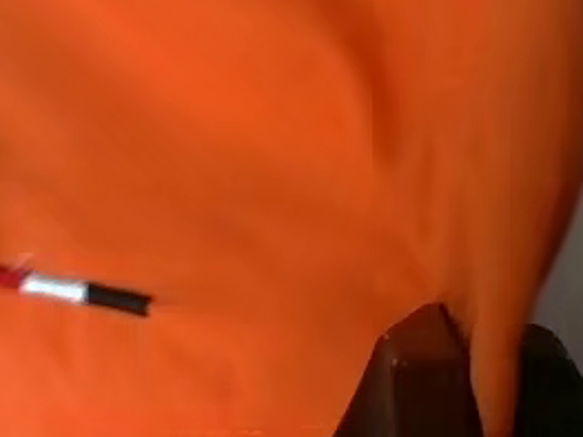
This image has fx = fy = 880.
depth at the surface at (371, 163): 11.0 centimeters.
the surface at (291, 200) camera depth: 11.5 centimeters.
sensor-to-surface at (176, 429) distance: 11.4 centimeters.
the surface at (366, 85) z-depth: 11.2 centimeters.
